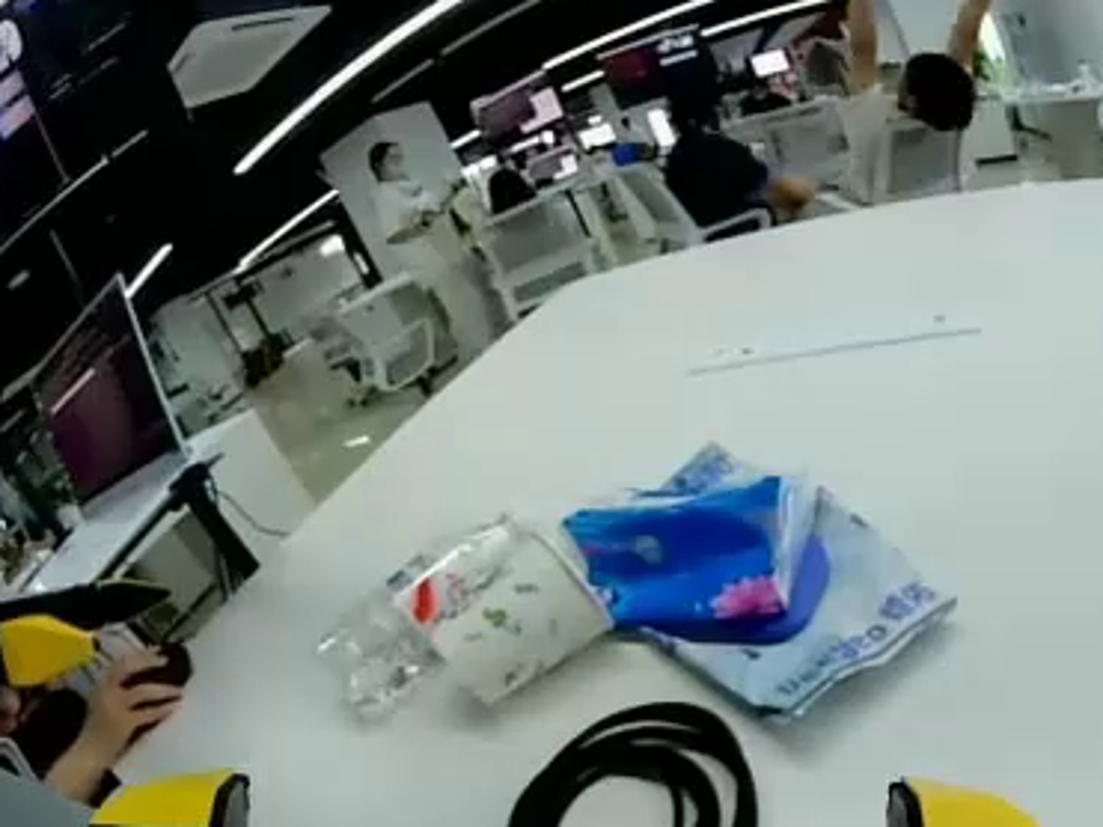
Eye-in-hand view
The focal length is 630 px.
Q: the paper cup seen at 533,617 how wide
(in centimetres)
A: 5.6 centimetres
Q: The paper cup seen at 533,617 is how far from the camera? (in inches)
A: 12.4 inches
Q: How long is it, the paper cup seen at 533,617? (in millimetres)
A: 85 millimetres
